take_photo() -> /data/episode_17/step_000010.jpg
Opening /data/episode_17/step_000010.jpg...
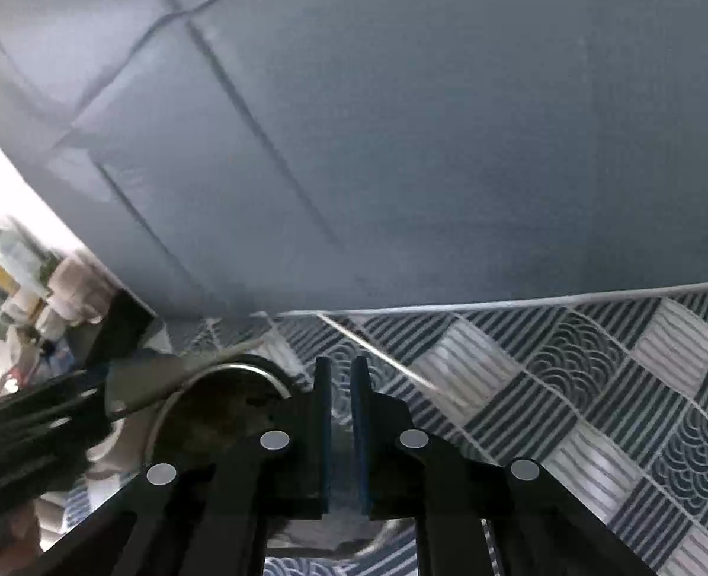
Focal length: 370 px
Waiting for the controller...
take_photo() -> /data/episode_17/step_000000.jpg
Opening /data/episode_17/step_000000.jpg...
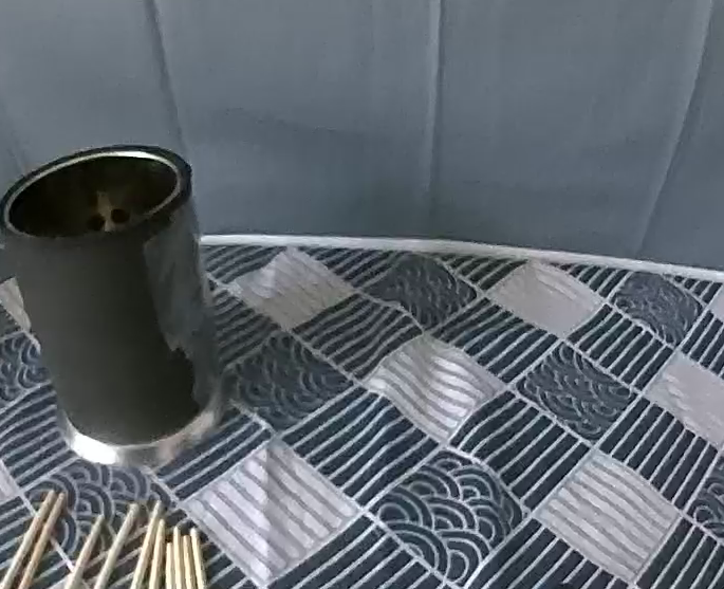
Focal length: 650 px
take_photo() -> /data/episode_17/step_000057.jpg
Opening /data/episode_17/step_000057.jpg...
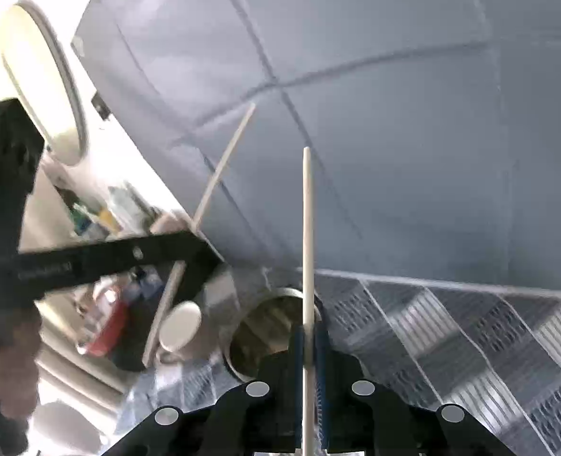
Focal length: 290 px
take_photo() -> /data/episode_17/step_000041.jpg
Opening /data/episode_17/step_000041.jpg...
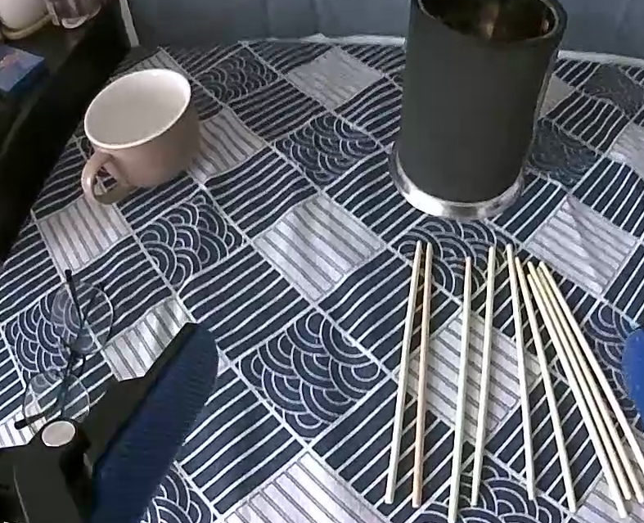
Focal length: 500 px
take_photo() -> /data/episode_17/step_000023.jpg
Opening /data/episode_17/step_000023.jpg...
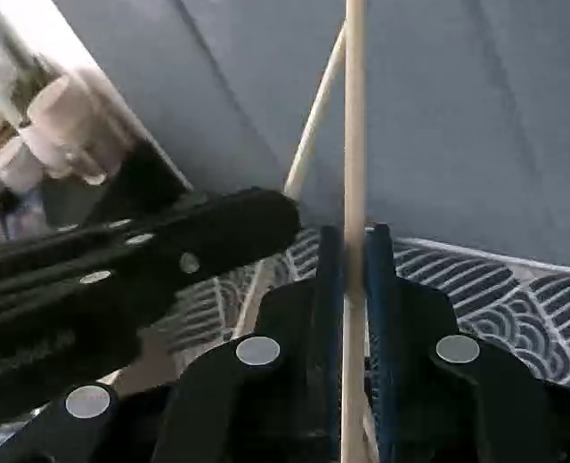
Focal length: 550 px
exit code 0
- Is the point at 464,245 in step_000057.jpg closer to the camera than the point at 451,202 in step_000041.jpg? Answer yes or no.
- Yes
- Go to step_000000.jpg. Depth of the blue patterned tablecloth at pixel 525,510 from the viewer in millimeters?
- 369 mm
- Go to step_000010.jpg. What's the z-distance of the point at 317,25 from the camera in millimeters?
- 158 mm
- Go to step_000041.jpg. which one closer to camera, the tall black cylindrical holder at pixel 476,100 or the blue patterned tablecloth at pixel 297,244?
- The tall black cylindrical holder
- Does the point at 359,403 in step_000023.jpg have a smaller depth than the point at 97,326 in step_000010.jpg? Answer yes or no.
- Yes
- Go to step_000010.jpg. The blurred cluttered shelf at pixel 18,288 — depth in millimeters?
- 514 mm
